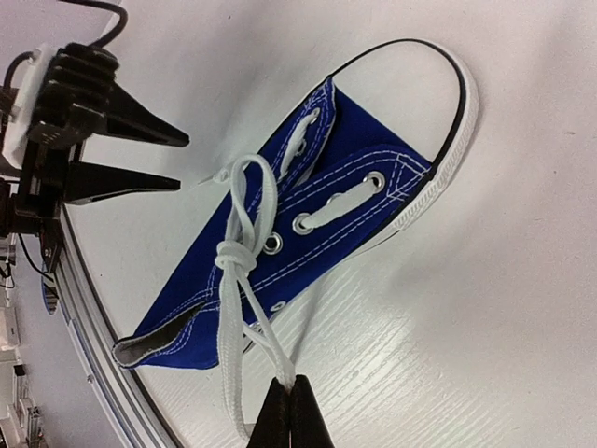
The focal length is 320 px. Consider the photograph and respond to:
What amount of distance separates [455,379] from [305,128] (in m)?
0.15

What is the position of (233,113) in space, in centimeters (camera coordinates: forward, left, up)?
(23.3, 4.4, 8.6)

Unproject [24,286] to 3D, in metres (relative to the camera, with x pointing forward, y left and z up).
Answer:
(0.508, 0.562, -0.128)

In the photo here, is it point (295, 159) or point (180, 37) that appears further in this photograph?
point (180, 37)

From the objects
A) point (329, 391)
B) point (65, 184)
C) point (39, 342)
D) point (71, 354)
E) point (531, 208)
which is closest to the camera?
point (531, 208)

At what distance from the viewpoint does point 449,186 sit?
15.3 cm

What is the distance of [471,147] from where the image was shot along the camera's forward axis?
147 mm

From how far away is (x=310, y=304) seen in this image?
18.9 cm

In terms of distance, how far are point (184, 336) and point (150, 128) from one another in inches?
5.17

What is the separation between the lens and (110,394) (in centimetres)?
28.8

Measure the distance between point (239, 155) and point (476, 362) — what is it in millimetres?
201

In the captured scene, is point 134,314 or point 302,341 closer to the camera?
point 302,341

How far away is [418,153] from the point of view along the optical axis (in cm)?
12.5

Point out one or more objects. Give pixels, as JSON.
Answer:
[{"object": "single knot", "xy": [233, 257]}]

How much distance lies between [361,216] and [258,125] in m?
0.12

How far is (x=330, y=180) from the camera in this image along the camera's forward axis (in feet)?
0.42

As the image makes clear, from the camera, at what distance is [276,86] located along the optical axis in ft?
0.70

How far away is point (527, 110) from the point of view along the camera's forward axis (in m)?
0.13
